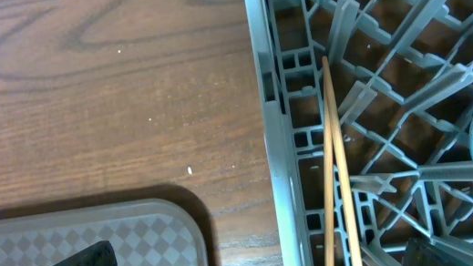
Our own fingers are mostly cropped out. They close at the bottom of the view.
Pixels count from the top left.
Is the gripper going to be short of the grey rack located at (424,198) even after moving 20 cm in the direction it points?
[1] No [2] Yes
1

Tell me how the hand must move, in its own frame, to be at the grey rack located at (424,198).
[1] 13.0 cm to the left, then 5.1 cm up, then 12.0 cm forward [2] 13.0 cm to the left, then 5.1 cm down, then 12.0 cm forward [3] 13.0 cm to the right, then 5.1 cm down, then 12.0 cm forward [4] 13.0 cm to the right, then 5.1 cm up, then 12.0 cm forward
3

